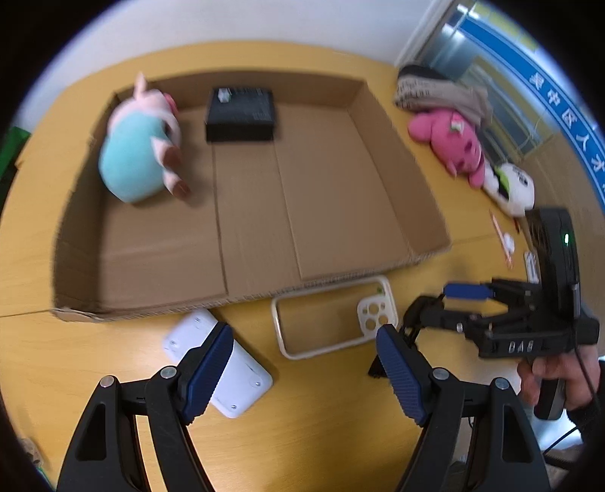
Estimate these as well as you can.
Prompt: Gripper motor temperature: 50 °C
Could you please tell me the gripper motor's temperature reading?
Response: The gripper motor's temperature reading is 50 °C.

Prompt: Can you tell how far the pink plush toy near (450, 144) is from the camera?
Response: 36.7 centimetres.

Prompt: Tell me the distance between the beige phone case near (333, 318) and the pink plush toy near (450, 144).
Response: 42.7 centimetres.

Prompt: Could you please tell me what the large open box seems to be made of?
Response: Corrugated cardboard

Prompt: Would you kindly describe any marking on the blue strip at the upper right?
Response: The blue strip has white Chinese characters printed along it.

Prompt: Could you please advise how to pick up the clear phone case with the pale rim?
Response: Grip it gently by the rim

